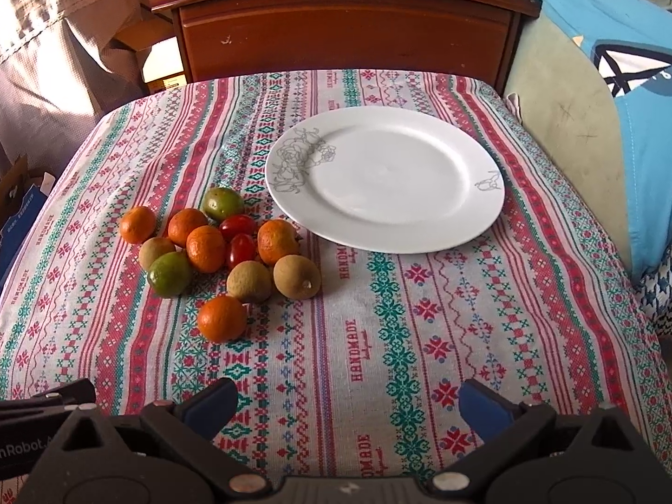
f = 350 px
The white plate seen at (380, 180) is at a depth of 27.9 centimetres.
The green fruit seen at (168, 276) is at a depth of 20.2 centimetres.
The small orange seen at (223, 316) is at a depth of 18.6 centimetres.
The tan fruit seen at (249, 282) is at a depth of 20.2 centimetres.
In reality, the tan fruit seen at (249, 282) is 2.8 centimetres wide.
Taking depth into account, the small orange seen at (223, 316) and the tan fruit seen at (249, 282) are 2.7 centimetres apart.
